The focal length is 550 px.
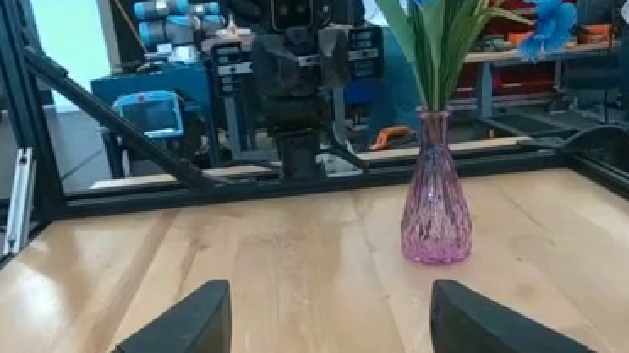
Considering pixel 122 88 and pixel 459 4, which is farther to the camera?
pixel 122 88

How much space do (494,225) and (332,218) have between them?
0.608ft

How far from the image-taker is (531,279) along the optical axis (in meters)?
0.478

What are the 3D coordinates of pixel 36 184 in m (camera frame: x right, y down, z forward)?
(-0.387, 0.012, 0.733)

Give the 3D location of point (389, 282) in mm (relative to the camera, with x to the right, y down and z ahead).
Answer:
(68, 98, 496)

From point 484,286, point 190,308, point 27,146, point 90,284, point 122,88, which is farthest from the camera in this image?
point 122,88

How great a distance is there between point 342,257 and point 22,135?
46.8 cm

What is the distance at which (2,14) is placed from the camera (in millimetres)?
668

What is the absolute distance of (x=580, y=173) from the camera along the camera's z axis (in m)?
0.734

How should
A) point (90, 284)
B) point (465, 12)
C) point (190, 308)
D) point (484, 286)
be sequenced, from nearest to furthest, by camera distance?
point (190, 308) < point (465, 12) < point (484, 286) < point (90, 284)

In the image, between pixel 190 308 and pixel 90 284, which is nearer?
pixel 190 308

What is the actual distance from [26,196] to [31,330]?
287 mm

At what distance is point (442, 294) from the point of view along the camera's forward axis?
0.332 ft

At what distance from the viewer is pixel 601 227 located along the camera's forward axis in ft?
1.882

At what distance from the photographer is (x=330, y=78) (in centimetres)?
56.1

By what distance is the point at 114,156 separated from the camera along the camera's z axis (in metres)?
2.903

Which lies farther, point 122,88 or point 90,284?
point 122,88

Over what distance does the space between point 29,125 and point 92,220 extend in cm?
15.1

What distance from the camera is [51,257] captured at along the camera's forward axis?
2.045 feet

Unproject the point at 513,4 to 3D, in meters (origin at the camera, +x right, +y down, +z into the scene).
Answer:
(0.128, -0.112, 0.367)

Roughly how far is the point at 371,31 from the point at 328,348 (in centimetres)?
33.6

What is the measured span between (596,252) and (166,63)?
2.625 m

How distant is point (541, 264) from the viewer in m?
0.504
